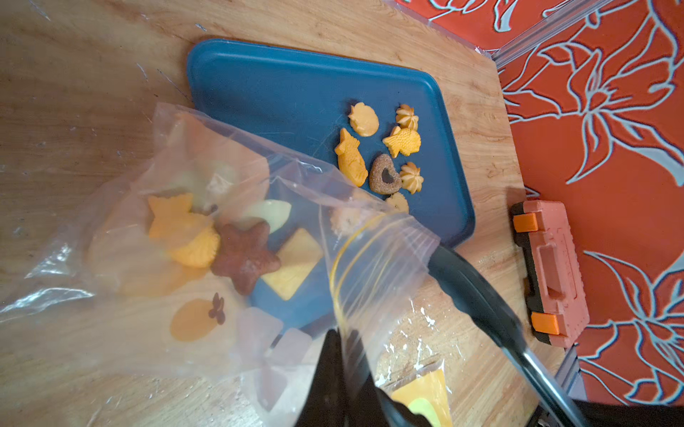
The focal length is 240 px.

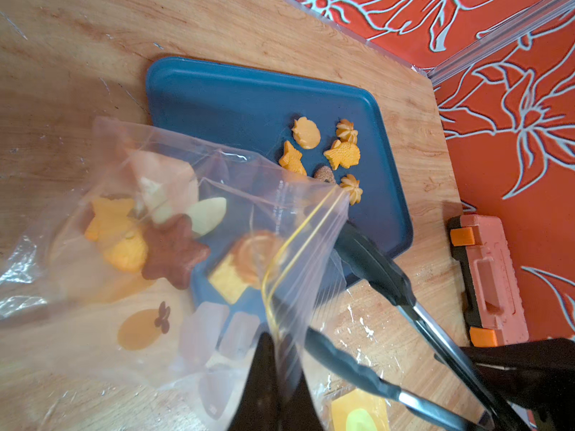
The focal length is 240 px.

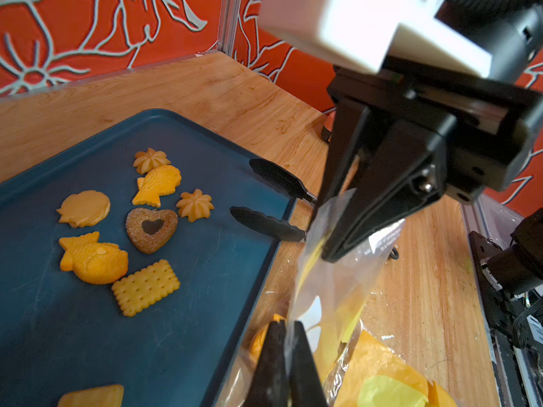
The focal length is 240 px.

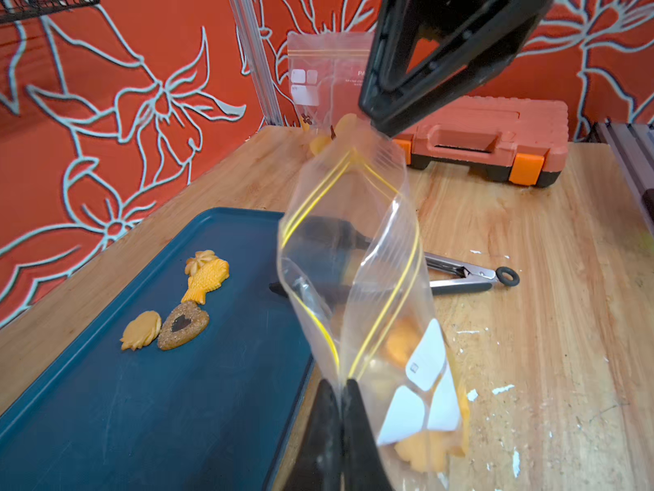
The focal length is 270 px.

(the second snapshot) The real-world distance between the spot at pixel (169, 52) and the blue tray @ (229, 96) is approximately 6.9 cm.
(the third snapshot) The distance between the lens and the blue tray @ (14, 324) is 20.0 cm.
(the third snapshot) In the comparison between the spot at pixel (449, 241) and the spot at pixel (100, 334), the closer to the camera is the spot at pixel (100, 334).
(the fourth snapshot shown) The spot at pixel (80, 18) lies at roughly 40.7 cm from the camera.
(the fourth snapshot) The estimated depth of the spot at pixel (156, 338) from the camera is 31.2 cm.
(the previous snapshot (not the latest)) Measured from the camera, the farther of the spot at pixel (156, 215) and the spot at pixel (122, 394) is the spot at pixel (156, 215).
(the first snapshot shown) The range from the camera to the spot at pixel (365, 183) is 29.2 cm.
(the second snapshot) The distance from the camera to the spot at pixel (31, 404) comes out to 14.8 cm.
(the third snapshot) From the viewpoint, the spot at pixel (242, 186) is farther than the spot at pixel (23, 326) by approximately 16.0 cm.
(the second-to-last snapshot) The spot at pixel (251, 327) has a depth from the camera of 24.5 cm.
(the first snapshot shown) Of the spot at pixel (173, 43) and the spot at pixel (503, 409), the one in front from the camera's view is the spot at pixel (173, 43).
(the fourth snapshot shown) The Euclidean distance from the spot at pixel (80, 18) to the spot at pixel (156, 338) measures 44.5 cm.
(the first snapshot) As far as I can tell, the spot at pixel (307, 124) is 26.2 cm from the camera.
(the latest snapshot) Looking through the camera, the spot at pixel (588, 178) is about 37.0 cm away.
